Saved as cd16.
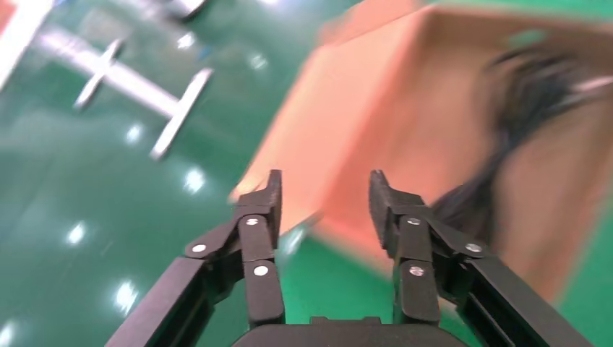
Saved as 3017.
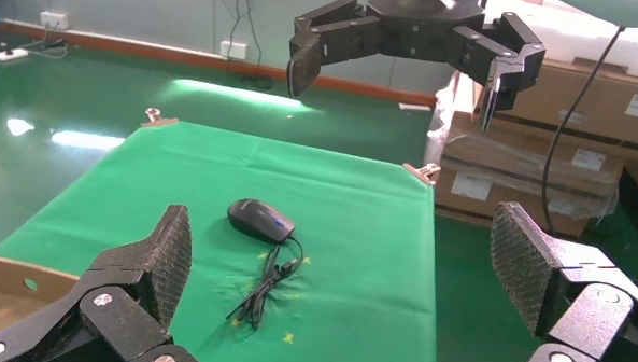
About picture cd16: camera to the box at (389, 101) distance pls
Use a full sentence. The distance from the camera to the box at (389, 101) is 0.326 m.
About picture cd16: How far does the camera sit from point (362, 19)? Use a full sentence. Looking through the camera, point (362, 19) is about 0.393 m away.
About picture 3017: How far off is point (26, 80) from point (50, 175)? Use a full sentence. In the real scene, point (50, 175) and point (26, 80) are separated by 1.162 m, point to point.
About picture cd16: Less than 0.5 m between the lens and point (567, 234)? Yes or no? yes
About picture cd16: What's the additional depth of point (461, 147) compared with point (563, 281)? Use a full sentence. Point (461, 147) is farther from the camera than point (563, 281) by 0.092 m.
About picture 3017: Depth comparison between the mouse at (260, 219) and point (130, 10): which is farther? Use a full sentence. Of the mouse at (260, 219) and point (130, 10), the more distant from the viewpoint is point (130, 10).
